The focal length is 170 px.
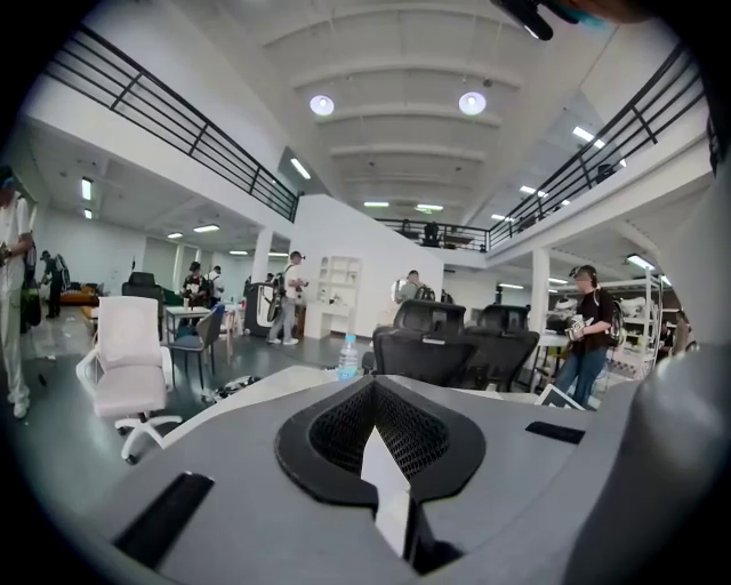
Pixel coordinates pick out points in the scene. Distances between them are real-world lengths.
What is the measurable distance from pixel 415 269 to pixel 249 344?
348.1 cm

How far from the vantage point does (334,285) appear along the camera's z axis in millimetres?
3743

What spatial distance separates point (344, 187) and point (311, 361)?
651.3cm

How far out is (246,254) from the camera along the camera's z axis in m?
4.729

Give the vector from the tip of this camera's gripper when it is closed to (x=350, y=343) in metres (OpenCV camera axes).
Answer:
(-0.076, 0.118, 0.451)

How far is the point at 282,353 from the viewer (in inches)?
92.79

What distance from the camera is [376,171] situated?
17.521 ft

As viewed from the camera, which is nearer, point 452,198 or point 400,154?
point 400,154

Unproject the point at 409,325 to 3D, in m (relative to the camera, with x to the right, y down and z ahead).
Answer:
(0.178, 0.151, 0.770)

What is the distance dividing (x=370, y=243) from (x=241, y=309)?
2979 millimetres

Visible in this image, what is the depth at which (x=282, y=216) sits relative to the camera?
12.140 feet

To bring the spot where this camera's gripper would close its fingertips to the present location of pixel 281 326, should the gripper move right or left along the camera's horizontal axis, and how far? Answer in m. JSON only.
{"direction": "left", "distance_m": 1.614}

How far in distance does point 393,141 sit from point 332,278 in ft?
14.457

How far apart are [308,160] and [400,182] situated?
10.721 ft

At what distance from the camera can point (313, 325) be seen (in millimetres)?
3396

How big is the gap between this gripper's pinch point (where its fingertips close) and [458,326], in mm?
762

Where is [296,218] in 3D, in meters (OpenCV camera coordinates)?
(-1.882, -1.865, 4.008)

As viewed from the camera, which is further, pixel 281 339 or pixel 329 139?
pixel 329 139

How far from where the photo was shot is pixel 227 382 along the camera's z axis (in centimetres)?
135.5

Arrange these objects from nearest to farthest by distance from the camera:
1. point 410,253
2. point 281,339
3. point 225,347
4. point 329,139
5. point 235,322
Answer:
point 235,322 → point 225,347 → point 281,339 → point 410,253 → point 329,139

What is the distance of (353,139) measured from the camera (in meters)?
4.195

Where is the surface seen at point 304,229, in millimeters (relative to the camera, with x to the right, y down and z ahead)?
(-1615, -1542, 3940)

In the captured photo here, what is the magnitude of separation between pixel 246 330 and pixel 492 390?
3.644m

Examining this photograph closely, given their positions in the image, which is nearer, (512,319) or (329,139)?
(512,319)

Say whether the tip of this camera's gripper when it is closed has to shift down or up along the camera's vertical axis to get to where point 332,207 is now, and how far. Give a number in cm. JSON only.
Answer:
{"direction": "up", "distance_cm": 212.2}

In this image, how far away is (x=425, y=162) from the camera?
15.317 feet

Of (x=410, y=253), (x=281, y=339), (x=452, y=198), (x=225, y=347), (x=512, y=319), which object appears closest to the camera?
(x=512, y=319)
